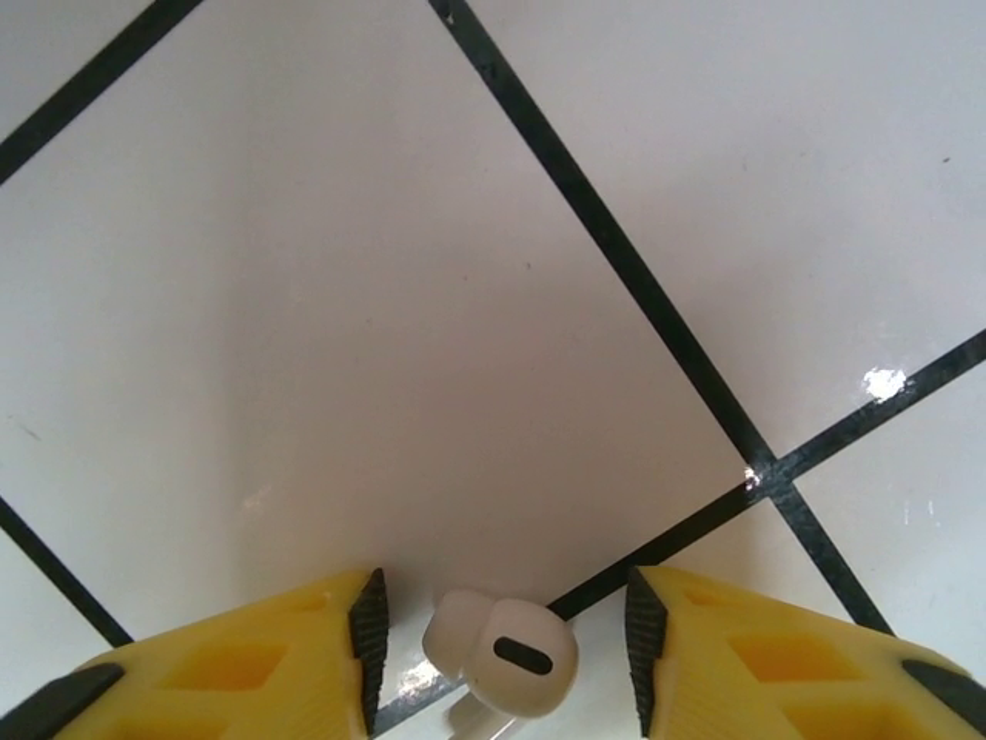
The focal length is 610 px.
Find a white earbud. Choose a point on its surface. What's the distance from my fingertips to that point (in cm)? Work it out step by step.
Where the fingertips would meet: pixel (506, 601), depth ~ 9.3 cm
White earbud: pixel (515, 654), depth ~ 8.5 cm
Ahead = object depth - fingertip depth = 8.5 - 9.3 = -0.8 cm
Right of the fingertips ~ 0.1 cm
Down from the fingertips ~ 0.4 cm
Distance = sqrt(ahead**2 + right**2 + down**2) = sqrt((-0.8)**2 + 0.1**2 + 0.4**2) = 0.9 cm
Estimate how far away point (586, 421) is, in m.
0.09
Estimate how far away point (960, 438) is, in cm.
8.6
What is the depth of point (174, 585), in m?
0.10
